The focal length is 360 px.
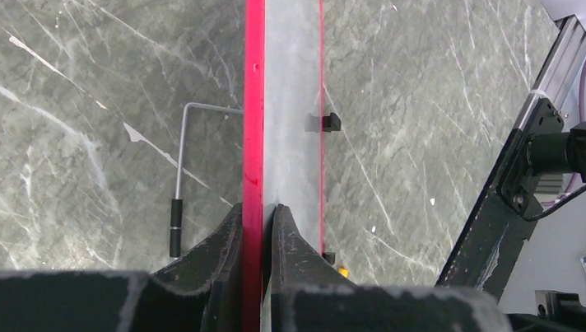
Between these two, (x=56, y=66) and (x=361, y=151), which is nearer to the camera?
(x=56, y=66)

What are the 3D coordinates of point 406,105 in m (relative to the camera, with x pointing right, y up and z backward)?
(0.150, 0.080, -0.479)

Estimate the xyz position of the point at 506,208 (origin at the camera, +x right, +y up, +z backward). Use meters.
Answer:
(0.330, -0.065, -0.560)

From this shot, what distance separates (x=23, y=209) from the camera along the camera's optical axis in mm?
284

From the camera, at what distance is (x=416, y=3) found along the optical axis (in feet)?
1.626

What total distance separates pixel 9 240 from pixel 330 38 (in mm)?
381

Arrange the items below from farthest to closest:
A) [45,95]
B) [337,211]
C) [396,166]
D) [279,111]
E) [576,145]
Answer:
[576,145] > [396,166] > [337,211] > [45,95] > [279,111]

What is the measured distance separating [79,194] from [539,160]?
0.622 metres

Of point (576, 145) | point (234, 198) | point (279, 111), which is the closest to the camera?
point (279, 111)

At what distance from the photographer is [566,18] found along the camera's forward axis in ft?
2.194

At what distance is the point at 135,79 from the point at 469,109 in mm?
458

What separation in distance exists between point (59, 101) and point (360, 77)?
12.84 inches

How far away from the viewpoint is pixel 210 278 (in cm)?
7.6

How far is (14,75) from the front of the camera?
0.934 ft

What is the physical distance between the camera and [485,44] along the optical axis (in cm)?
55.8

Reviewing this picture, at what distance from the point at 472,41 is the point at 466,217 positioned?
26.4 cm

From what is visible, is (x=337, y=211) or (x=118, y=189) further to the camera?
(x=337, y=211)

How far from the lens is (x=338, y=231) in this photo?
0.423 meters

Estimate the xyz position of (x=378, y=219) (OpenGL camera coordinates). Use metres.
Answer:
(0.107, -0.067, -0.451)

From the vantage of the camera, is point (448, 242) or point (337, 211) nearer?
point (337, 211)

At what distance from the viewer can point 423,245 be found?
0.484 m

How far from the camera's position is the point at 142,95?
1.084 ft

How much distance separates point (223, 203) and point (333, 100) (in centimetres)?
17.9
